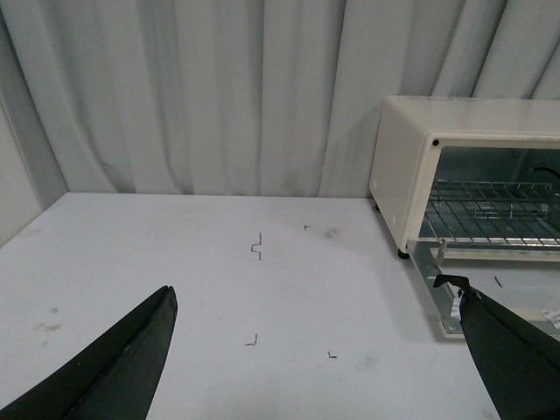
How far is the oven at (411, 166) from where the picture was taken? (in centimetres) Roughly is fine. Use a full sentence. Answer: Looking through the camera, the oven at (411, 166) is about 44 centimeters away.
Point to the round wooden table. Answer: I don't see any round wooden table in this image.
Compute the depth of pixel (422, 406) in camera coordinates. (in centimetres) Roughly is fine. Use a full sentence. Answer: Pixel (422, 406) sits 33 centimeters from the camera.
